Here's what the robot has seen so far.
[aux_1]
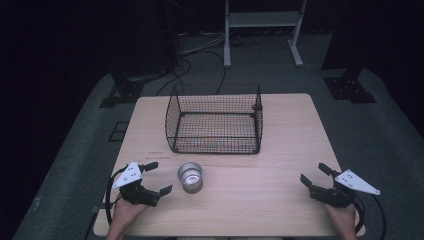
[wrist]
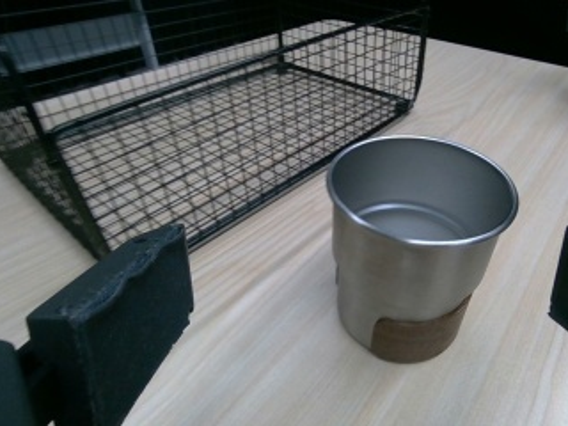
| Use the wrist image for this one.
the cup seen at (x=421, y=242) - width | 6.7 centimetres |
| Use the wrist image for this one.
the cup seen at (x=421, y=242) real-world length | 10.7 centimetres |
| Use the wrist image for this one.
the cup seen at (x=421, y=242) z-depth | 13.0 centimetres |
